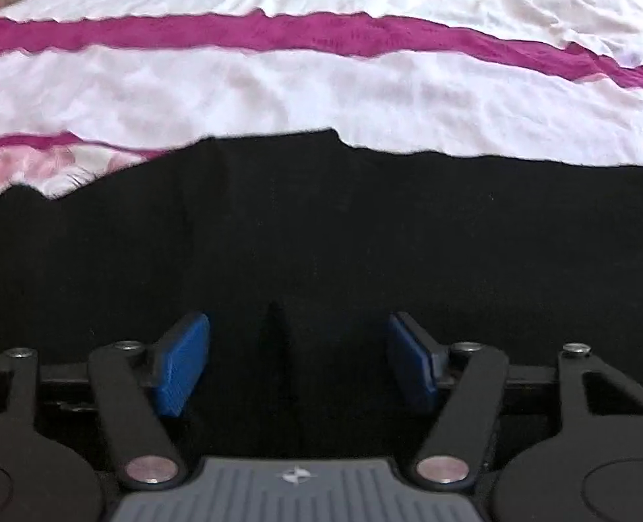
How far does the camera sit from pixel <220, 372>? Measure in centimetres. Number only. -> 15.3
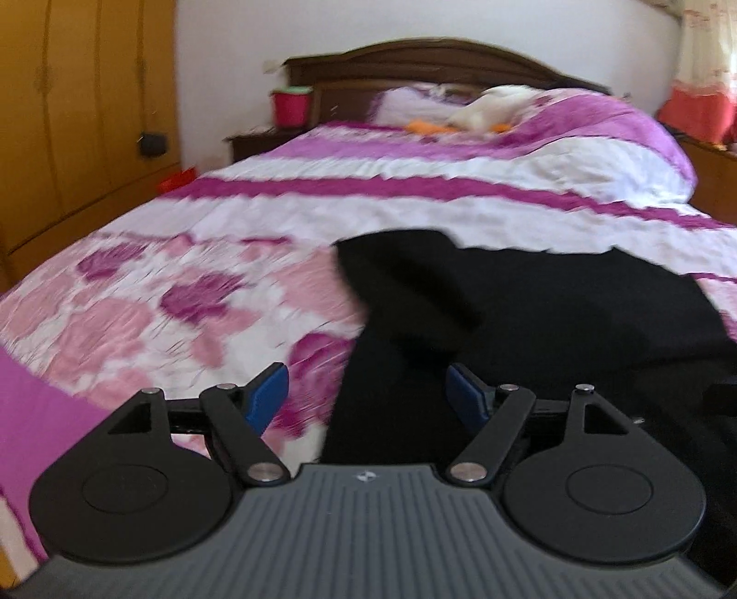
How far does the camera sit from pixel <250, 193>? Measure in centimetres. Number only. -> 63.3
